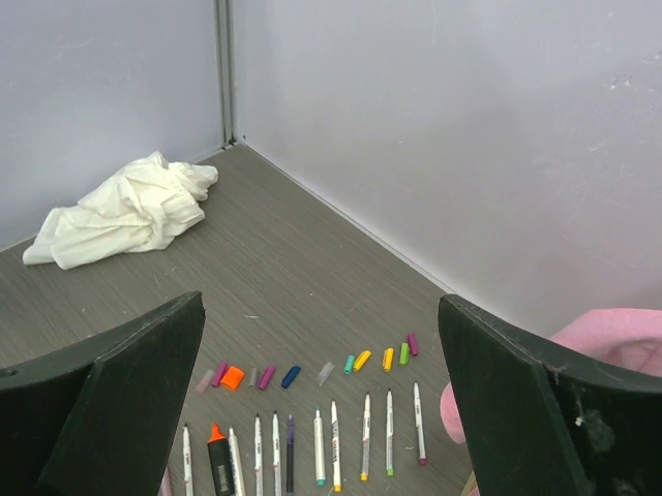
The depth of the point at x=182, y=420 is 608mm.
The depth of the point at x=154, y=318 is 114mm.
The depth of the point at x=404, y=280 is 842mm.
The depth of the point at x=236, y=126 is 1080mm.
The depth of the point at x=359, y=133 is 817mm.
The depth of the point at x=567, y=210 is 621mm.
